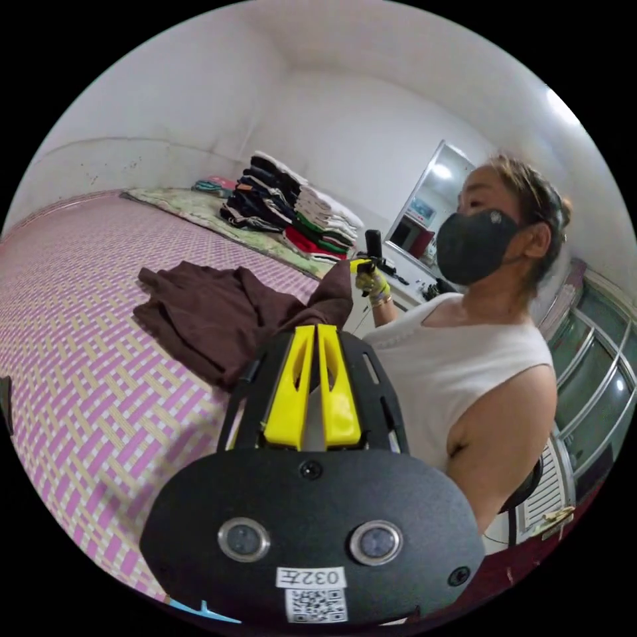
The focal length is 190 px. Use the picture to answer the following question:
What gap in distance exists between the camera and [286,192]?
1.02 m

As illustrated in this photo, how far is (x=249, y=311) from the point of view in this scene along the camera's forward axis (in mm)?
448

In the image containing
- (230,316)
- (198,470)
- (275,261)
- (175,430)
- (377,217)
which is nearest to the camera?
(198,470)

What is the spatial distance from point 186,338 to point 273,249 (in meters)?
0.74

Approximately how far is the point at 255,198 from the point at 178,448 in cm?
119.0

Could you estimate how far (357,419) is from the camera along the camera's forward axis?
0.223 feet

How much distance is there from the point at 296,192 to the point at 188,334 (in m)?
1.21

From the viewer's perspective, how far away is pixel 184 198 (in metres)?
1.04

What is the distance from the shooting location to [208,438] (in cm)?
21.6

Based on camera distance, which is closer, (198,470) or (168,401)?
(198,470)

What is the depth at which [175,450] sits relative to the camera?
0.17 meters

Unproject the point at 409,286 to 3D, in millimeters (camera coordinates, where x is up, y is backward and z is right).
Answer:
(458, -2074, 1054)

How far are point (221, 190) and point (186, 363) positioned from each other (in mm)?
2113

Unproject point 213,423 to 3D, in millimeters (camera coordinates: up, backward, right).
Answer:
(-152, -237, -168)

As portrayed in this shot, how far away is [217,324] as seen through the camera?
0.37 m

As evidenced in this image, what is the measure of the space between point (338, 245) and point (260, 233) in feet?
1.56

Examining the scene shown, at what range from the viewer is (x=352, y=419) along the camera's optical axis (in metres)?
0.07

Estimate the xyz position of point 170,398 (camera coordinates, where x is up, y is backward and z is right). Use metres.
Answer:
(-0.116, -0.224, -0.238)

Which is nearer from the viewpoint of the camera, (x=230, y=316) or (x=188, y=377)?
(x=188, y=377)

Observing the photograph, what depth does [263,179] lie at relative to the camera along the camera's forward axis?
883 millimetres

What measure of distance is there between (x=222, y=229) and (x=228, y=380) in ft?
3.09

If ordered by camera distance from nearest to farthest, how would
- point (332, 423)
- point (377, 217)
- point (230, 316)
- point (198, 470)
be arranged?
point (198, 470), point (332, 423), point (230, 316), point (377, 217)

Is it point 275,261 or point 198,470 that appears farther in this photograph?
point 275,261
